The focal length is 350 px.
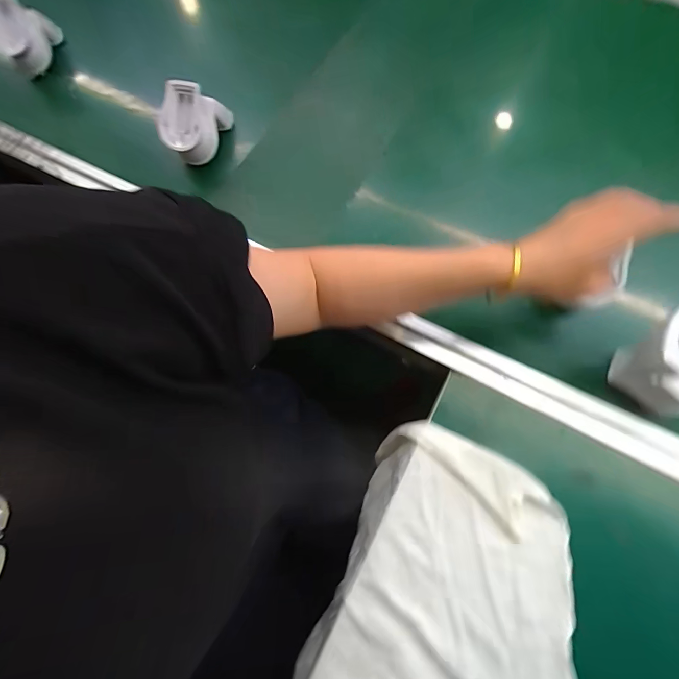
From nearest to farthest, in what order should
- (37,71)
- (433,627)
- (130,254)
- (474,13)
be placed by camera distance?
1. (130,254)
2. (433,627)
3. (37,71)
4. (474,13)

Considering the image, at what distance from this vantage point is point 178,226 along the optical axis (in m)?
0.21

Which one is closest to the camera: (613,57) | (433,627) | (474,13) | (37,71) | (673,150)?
(433,627)

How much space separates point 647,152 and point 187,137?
4.351 ft

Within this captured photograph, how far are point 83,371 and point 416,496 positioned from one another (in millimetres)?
329

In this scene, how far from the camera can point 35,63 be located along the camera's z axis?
591mm

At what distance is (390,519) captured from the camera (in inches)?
14.57

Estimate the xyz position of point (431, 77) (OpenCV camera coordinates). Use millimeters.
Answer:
(239, -683, 914)

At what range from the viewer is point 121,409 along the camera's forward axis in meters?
0.19

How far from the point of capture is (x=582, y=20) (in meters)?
0.80

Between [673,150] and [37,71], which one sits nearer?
[37,71]

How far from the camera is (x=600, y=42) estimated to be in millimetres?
852

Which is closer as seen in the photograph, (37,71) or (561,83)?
(37,71)

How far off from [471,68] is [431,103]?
12.0 centimetres

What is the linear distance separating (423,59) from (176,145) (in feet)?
2.35

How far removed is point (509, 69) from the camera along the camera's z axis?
0.91m

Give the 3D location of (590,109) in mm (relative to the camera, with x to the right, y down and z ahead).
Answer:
(712, -653, 994)

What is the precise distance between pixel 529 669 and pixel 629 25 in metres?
1.27

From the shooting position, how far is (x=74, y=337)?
167mm

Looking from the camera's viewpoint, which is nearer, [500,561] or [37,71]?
[500,561]

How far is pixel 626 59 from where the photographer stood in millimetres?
894

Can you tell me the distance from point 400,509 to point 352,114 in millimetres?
1124

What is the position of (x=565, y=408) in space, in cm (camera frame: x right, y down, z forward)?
(26.2, 8.0, 40.5)
